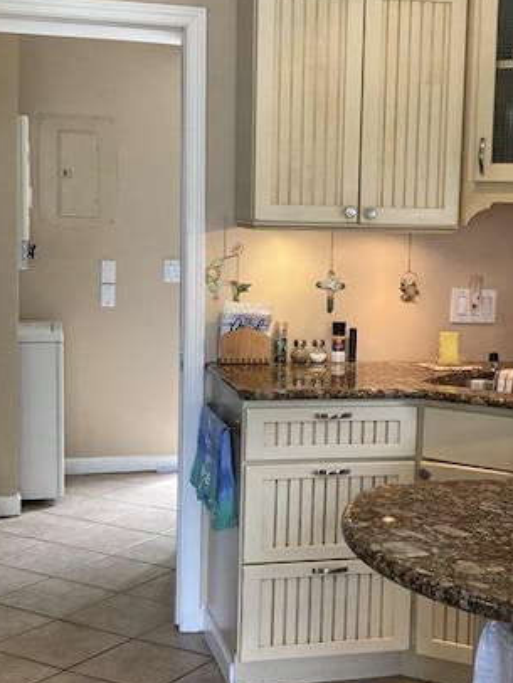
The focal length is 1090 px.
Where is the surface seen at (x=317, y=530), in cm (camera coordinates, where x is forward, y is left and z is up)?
(332, -18, -57)

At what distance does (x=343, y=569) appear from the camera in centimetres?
334

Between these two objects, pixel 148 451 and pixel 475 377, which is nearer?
pixel 475 377

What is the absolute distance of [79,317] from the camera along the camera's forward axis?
19.9ft

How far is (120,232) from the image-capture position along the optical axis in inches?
239

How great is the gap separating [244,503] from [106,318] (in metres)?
3.03

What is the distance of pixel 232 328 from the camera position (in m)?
3.76

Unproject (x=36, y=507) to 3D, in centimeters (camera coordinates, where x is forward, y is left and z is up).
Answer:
(553, 108, -82)

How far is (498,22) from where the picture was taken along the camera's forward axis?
350cm

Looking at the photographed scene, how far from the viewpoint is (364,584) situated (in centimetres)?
337

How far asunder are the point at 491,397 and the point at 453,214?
2.32ft

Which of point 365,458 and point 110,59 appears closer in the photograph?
point 365,458

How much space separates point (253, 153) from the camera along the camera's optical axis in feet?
11.4

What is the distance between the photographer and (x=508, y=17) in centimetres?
349

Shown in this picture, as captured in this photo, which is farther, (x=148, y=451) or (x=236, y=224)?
(x=148, y=451)

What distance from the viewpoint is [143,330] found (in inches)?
243

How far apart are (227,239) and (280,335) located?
379 mm

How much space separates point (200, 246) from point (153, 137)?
2.45 metres

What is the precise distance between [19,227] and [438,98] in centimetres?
243

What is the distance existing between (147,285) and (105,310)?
0.27m

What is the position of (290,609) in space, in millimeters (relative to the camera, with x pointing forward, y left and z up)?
(3334, -104, -811)
